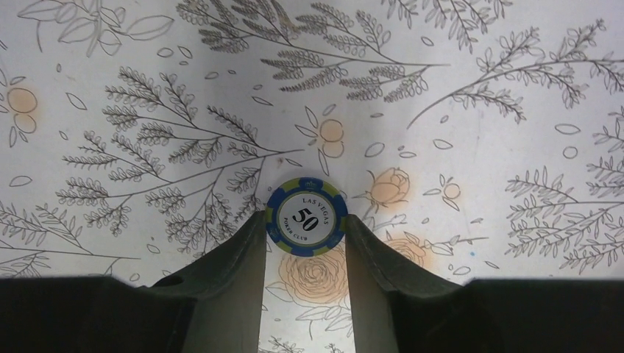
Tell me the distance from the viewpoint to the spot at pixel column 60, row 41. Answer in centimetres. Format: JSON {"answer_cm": 13.4}
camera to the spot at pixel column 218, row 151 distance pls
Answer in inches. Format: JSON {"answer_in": 5.7}
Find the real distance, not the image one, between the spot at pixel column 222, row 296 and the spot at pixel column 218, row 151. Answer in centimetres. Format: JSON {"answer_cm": 9.4}
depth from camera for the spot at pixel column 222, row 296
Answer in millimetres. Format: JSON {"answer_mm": 64}
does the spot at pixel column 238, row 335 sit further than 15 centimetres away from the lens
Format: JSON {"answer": false}
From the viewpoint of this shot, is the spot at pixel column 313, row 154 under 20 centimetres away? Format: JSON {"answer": true}
